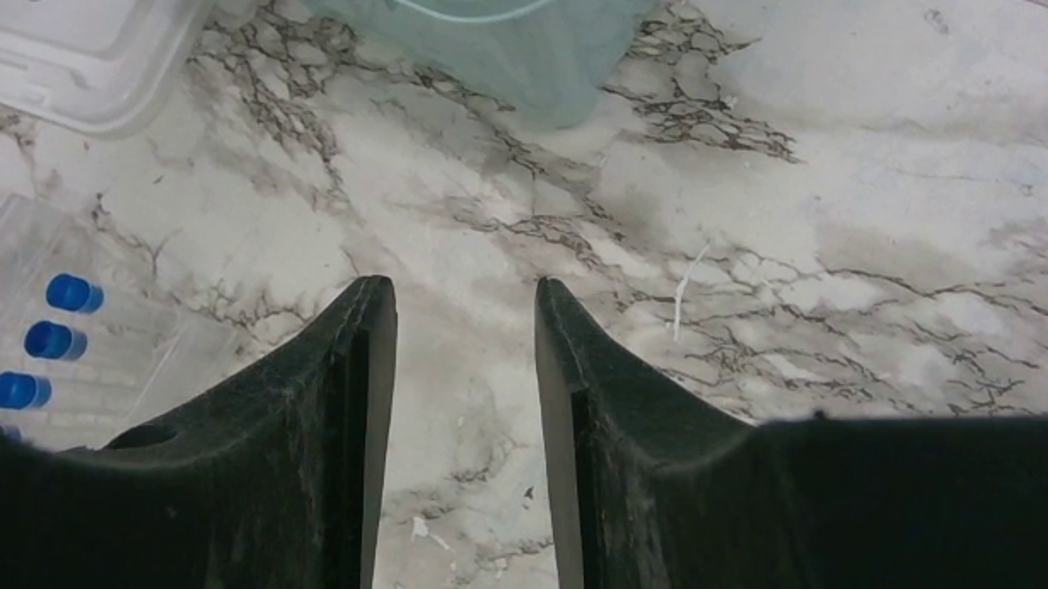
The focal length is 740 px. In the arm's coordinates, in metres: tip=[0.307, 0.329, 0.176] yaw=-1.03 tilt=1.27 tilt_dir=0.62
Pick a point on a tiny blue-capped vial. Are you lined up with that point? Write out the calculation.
Tiny blue-capped vial: at (75, 294)
Spot straight below the gripper: (579, 396)
Offset right in the image: about -0.170 m
Offset up in the image: about 0.032 m
Image right, in the arm's axes = (cos(yaw), sin(yaw)) = (cos(-1.03), sin(-1.03)) = (0.515, -0.857)
Image up, in the arm's axes = (-sin(yaw), cos(yaw)) = (0.857, 0.515)
Move = offset right * image right + offset up * image up = -0.170 * (0.515, -0.857) + 0.032 * (0.857, 0.515) = (-0.060, 0.162) m
New position = tip + move = (0.307, 0.329) + (-0.060, 0.162) = (0.247, 0.491) m
Length of the move = sqrt((-0.060)^2 + 0.162^2) = 0.173 m
Lined up (within 0.02 m)? 0.173 >= 0.02, so no
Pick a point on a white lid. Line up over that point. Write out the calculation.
White lid: at (70, 55)
Spot straight below the gripper: (579, 396)
Offset right in the image: about -0.266 m
Offset up in the image: about 0.189 m
Image right, in the arm's axes = (cos(yaw), sin(yaw)) = (cos(-1.03), sin(-1.03)) = (0.515, -0.857)
Image up, in the arm's axes = (-sin(yaw), cos(yaw)) = (0.857, 0.515)
Move = offset right * image right + offset up * image up = -0.266 * (0.515, -0.857) + 0.189 * (0.857, 0.515) = (0.025, 0.325) m
New position = tip + move = (0.307, 0.329) + (0.025, 0.325) = (0.332, 0.654) m
Length of the move = sqrt(0.025^2 + 0.325^2) = 0.326 m
Already lined up (within 0.02 m)? 0.326 >= 0.02, so no
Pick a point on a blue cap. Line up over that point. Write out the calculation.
Blue cap: at (19, 391)
Spot straight below the gripper: (579, 396)
Offset right in the image: about -0.187 m
Offset up in the image: about -0.002 m
Image right, in the arm's axes = (cos(yaw), sin(yaw)) = (cos(-1.03), sin(-1.03)) = (0.515, -0.857)
Image up, in the arm's axes = (-sin(yaw), cos(yaw)) = (0.857, 0.515)
Move = offset right * image right + offset up * image up = -0.187 * (0.515, -0.857) + (-0.002) * (0.857, 0.515) = (-0.098, 0.159) m
New position = tip + move = (0.307, 0.329) + (-0.098, 0.159) = (0.209, 0.488) m
Length of the move = sqrt((-0.098)^2 + 0.159^2) = 0.187 m
Already lined up (within 0.02 m)? 0.187 >= 0.02, so no
